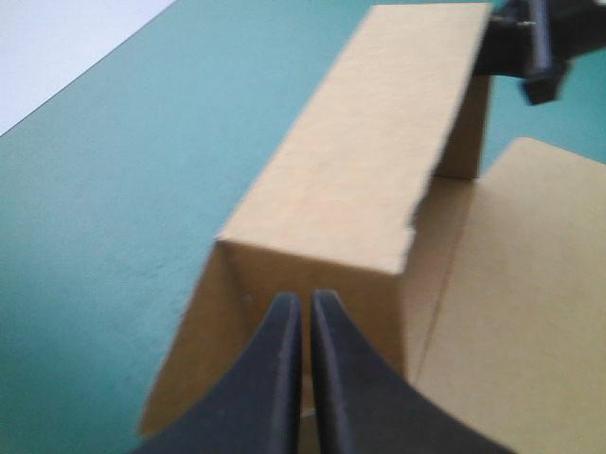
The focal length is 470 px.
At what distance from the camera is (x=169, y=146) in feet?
1.89

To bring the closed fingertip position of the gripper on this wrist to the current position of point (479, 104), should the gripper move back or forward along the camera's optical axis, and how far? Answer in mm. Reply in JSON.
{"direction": "forward", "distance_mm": 308}

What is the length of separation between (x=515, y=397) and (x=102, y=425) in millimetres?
361

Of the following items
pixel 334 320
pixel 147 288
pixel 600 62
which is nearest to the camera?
pixel 334 320

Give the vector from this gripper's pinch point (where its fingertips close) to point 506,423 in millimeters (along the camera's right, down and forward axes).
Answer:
(174, 156, 282)

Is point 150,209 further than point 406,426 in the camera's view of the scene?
Yes

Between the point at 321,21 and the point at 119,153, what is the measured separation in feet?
1.12

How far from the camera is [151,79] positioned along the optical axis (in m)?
0.64

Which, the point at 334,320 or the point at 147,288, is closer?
the point at 334,320

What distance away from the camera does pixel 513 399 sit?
0.41 meters

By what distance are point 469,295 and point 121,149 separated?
16.89 inches

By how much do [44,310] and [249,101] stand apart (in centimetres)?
33.3

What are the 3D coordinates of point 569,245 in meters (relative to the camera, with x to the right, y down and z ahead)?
(0.276, 0.043, 0.484)

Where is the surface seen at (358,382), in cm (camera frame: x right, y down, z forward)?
(1.0, 2.9, 7.6)

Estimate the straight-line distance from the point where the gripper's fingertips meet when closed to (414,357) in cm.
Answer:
34.8

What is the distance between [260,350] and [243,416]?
0.068 ft

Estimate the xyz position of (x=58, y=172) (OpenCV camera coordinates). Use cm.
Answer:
(-28.6, -3.7, 56.1)

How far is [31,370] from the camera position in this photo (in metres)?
0.44

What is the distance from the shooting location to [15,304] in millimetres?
475

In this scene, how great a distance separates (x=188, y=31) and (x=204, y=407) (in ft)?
2.25

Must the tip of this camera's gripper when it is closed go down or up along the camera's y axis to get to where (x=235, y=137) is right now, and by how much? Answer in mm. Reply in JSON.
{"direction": "up", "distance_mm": 113}

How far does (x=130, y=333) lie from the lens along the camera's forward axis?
45.5 centimetres

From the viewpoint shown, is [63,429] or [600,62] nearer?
[63,429]

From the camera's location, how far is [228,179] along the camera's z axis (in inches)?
21.46

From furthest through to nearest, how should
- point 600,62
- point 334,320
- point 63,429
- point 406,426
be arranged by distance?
1. point 600,62
2. point 63,429
3. point 334,320
4. point 406,426

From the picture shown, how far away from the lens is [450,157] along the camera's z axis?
505mm

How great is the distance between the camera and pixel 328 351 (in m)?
0.09
